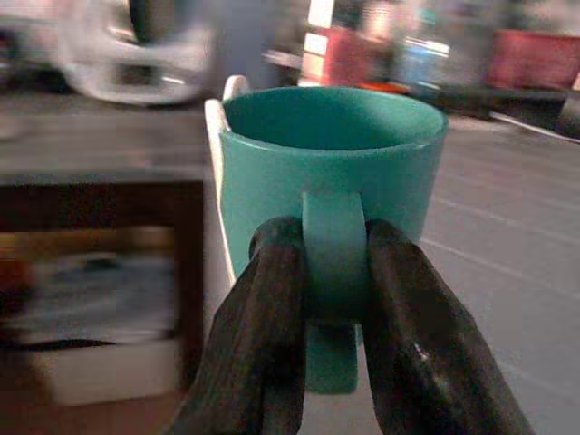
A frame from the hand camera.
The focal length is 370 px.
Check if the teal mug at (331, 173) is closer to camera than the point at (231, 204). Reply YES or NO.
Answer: YES
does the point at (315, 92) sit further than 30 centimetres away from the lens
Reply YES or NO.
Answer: NO
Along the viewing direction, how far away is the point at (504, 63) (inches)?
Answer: Depth: 34.8 inches.
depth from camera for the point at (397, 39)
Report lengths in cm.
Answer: About 80.7 centimetres from the camera.
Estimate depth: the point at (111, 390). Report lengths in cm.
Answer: About 89.3 centimetres.
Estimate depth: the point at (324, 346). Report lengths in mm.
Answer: I'd estimate 85 millimetres.
